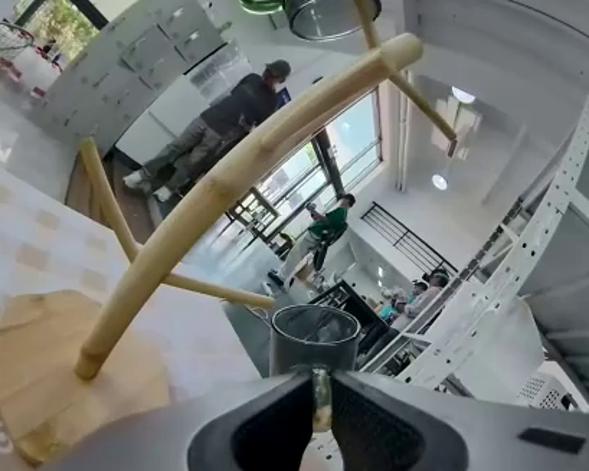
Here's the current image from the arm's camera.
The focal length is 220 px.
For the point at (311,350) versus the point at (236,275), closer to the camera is the point at (311,350).
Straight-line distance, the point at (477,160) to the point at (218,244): 19 feet.
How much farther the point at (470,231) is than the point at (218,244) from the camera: 9 feet.
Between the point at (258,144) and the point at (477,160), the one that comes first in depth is the point at (258,144).
